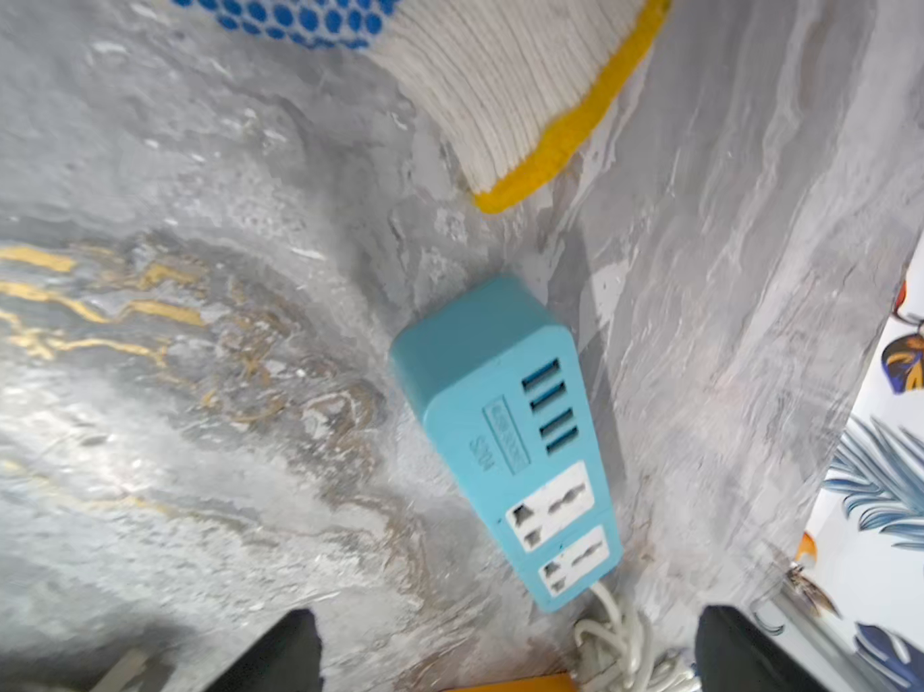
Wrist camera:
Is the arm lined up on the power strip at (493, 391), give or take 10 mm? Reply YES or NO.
NO.

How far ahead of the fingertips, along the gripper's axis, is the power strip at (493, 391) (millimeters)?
49 mm forward.

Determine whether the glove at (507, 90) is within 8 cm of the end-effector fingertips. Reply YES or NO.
NO.

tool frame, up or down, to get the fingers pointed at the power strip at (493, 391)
Up.

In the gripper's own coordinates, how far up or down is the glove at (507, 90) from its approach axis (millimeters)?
98 mm up.

